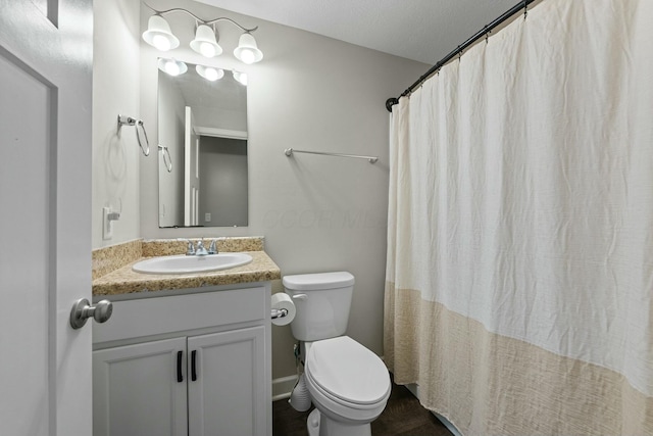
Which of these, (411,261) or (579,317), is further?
(411,261)

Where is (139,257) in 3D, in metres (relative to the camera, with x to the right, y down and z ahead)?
(-0.96, 0.20, 1.30)

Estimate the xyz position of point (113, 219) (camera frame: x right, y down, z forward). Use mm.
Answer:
(-877, 4, 1047)

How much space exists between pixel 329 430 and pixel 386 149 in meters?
1.68

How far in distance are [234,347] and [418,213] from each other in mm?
1183

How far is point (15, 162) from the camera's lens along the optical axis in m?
0.40

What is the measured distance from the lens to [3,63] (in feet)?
1.23

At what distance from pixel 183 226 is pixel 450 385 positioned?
5.46 ft

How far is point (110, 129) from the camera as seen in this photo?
1.07 m

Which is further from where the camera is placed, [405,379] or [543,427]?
[405,379]

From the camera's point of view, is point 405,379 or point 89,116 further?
point 405,379

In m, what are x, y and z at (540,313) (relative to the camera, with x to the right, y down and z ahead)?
(0.76, 0.34, 0.91)

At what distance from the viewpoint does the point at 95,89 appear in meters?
0.94

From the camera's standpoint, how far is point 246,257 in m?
1.30

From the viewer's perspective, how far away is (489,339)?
1.05 metres

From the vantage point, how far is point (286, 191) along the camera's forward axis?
163 cm

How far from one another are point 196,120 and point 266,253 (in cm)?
89

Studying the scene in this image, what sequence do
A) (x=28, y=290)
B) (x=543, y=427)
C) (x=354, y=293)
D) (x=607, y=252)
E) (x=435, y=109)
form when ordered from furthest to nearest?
(x=354, y=293) → (x=435, y=109) → (x=543, y=427) → (x=607, y=252) → (x=28, y=290)

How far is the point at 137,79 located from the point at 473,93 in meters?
1.69

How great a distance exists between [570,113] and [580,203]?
0.29 meters

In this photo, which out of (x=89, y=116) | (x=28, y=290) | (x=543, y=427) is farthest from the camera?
(x=543, y=427)

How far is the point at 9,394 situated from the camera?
1.24 feet

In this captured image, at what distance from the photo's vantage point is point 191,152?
1484mm
